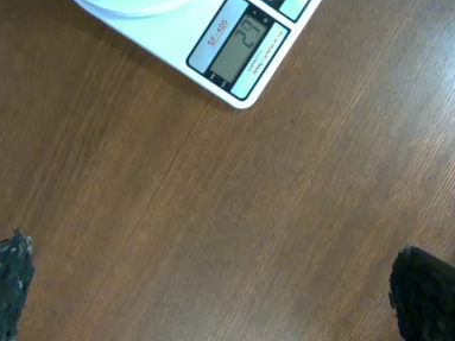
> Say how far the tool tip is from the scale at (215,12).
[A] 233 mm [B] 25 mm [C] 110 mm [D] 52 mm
[A] 233 mm
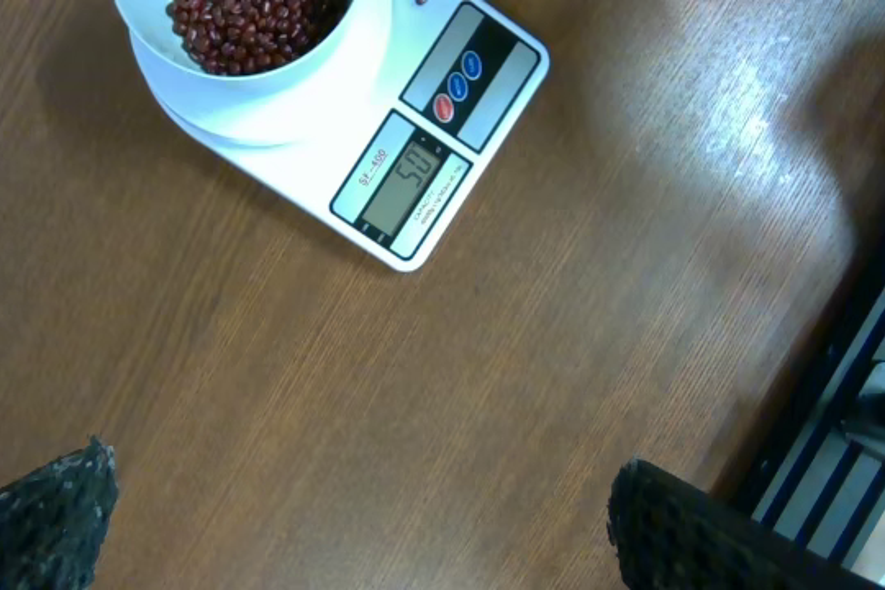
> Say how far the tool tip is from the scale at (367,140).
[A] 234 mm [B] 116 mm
[A] 234 mm
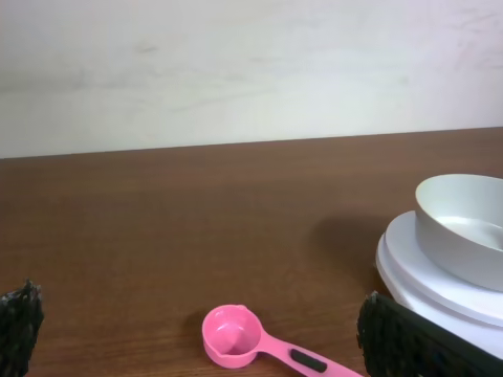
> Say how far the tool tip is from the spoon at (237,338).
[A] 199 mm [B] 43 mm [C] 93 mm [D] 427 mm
[A] 199 mm
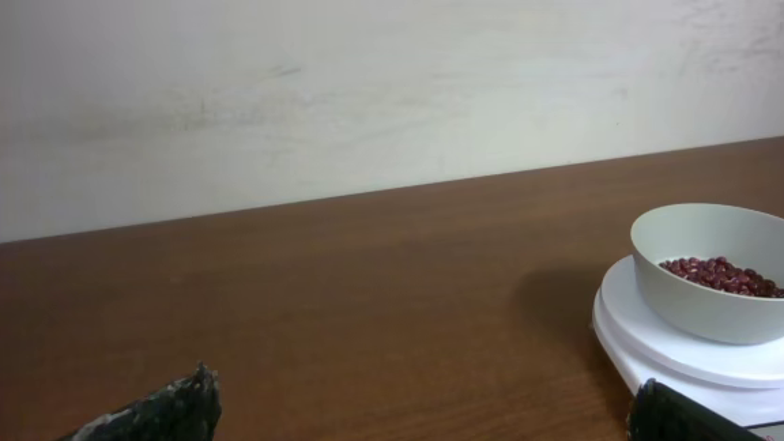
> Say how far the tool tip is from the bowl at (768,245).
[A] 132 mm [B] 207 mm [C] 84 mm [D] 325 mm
[D] 325 mm
